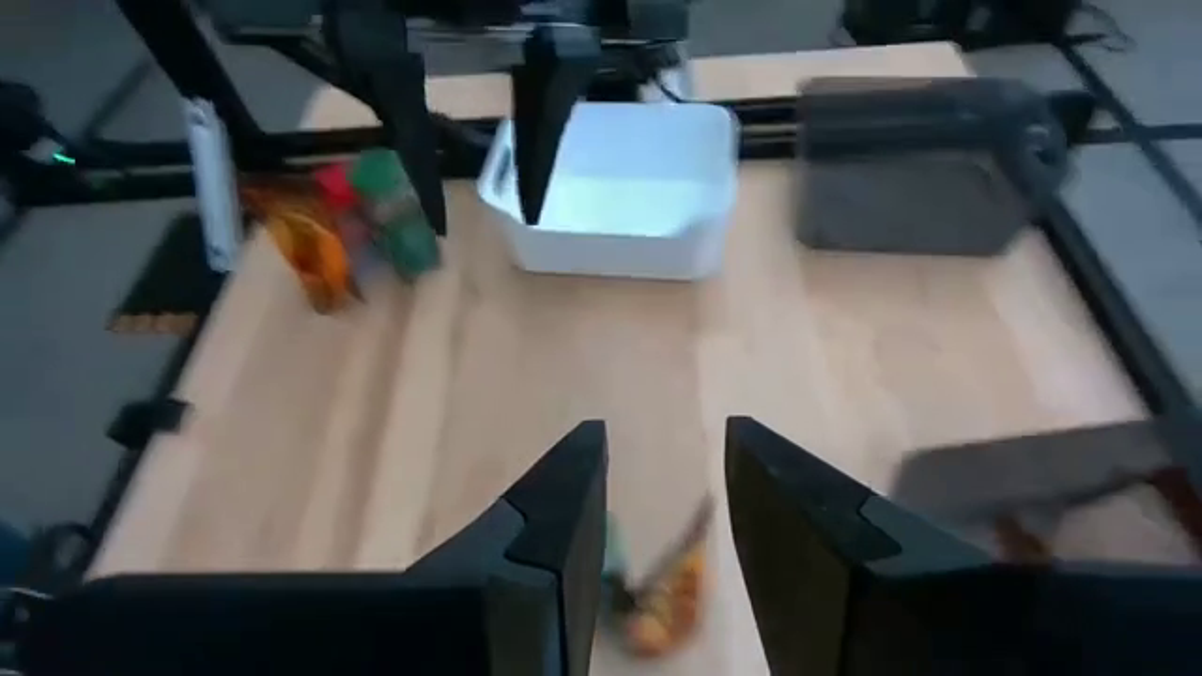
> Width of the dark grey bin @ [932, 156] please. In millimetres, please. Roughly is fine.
199 mm.
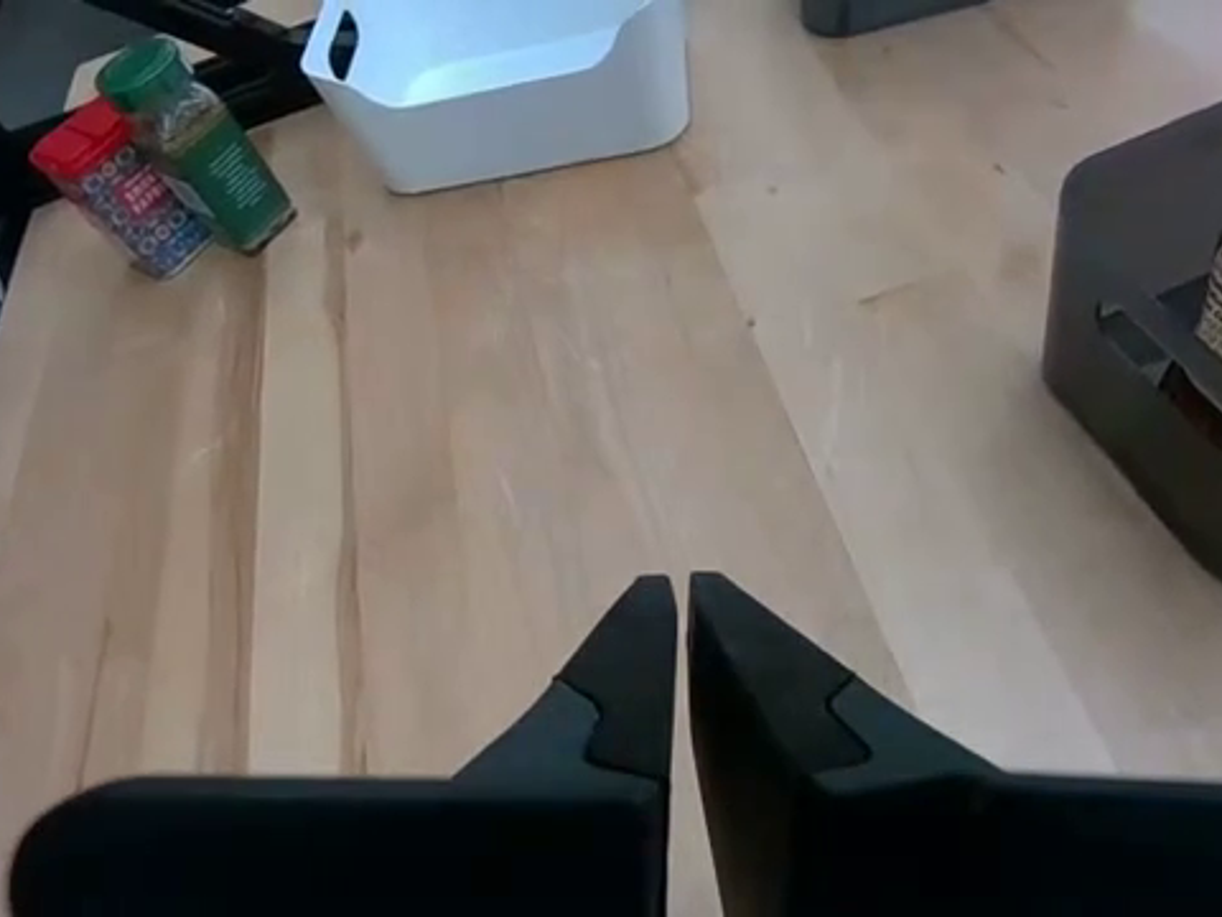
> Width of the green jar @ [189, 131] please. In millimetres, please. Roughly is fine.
46 mm.
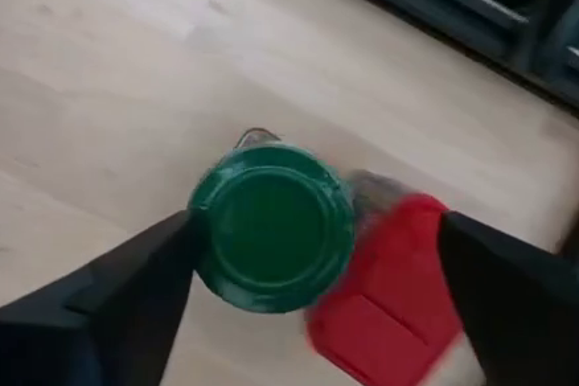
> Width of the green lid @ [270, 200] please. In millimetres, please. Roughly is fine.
35 mm.
